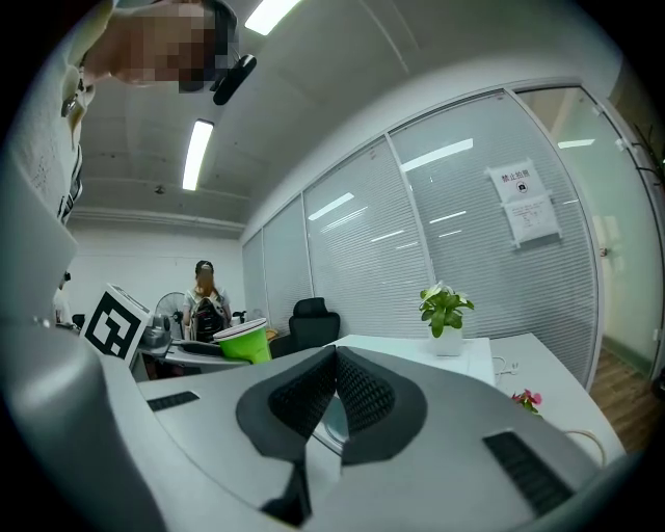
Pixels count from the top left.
**Measure the straight-line distance from the spot at pixel (369, 264) to the spot at pixel (372, 168). I need it in m. Number only.**
0.83

**State how much farther from the camera the spot at pixel (396, 127) is than the spot at pixel (384, 339). I need it in m. Number only.**
0.57

**Please compare the spot at pixel (250, 258) and the spot at pixel (354, 389) and say which is nearer to the camera.**
spot at pixel (354, 389)

**Tell me how far into the scene the spot at pixel (360, 134) sits, measured from the camera. I need it in m. Number only.**
1.29

